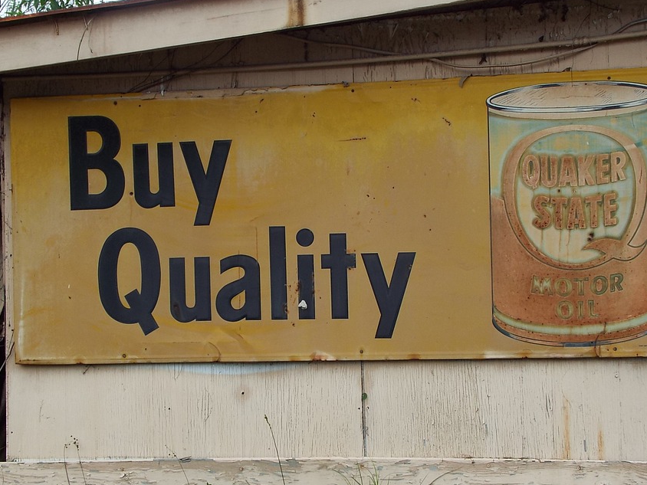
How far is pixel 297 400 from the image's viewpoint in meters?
3.31

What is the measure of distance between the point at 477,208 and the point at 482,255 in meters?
0.24

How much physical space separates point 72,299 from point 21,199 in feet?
2.00

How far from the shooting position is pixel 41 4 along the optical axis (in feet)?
23.5

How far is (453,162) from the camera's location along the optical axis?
3.26m

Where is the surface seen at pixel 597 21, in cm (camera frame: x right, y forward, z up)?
(138, 322, 111)

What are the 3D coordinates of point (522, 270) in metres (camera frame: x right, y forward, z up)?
(1.00, 3.19, -0.14)

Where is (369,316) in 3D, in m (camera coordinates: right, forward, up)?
(0.23, 3.26, -0.38)

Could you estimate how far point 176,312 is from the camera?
3371mm

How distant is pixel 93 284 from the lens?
3418 mm

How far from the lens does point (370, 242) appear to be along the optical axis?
3.29 m

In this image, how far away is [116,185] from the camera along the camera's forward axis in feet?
11.3

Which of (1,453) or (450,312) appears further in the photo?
(1,453)

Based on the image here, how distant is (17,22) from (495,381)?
9.62ft

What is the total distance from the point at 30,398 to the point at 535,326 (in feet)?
8.77

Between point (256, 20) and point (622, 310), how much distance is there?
7.42ft

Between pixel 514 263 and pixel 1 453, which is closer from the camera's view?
pixel 514 263

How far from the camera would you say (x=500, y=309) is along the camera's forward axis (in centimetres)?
318

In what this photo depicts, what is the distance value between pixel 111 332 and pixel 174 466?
775 mm

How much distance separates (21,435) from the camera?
3.43 m
